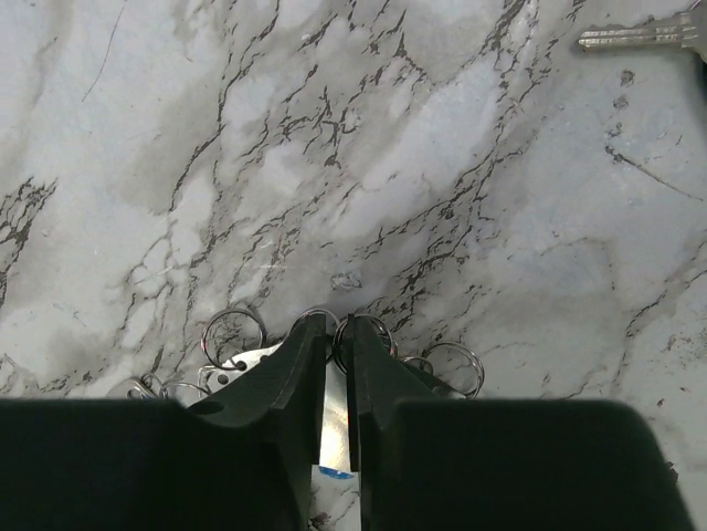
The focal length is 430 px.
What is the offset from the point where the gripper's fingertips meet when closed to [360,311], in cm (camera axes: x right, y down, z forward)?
(0.8, -0.4, 1.1)

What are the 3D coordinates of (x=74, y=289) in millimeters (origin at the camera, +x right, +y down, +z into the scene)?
(-112, 7, 170)

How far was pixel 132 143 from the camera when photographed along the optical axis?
155 millimetres

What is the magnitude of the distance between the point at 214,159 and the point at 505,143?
0.329ft

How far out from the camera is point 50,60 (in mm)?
152

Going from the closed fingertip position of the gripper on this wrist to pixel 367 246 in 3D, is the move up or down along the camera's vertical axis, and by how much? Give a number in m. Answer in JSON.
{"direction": "up", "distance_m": 0.028}

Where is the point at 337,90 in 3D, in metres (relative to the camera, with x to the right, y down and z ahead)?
(-0.007, -0.060, 0.145)

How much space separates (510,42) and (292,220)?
0.304ft

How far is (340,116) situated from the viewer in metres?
0.146

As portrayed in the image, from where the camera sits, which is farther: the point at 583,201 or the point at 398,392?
the point at 583,201

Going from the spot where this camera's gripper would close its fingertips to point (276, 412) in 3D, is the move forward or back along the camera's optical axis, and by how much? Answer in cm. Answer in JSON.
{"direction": "back", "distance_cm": 7.6}

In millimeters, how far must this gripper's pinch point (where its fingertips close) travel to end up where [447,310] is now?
41

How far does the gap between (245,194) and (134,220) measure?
45 mm

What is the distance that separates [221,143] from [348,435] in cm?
11.7

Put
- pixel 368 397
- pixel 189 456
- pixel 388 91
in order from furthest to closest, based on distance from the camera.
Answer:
1. pixel 388 91
2. pixel 368 397
3. pixel 189 456

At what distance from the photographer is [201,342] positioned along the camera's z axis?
16.8 centimetres

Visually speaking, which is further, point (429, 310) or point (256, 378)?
point (429, 310)

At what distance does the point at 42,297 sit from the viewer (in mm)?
172

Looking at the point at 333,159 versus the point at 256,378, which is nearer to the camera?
the point at 256,378

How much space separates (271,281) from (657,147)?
0.139m

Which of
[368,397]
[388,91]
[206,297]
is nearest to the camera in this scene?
[368,397]

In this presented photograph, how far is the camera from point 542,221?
0.483 ft

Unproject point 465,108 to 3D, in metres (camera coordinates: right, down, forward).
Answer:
(0.036, -0.053, 0.142)

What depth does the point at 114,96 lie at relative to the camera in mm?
152

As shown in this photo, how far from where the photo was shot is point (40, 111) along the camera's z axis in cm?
15.6

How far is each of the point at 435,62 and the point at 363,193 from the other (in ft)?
0.158

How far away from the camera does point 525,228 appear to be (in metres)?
0.148
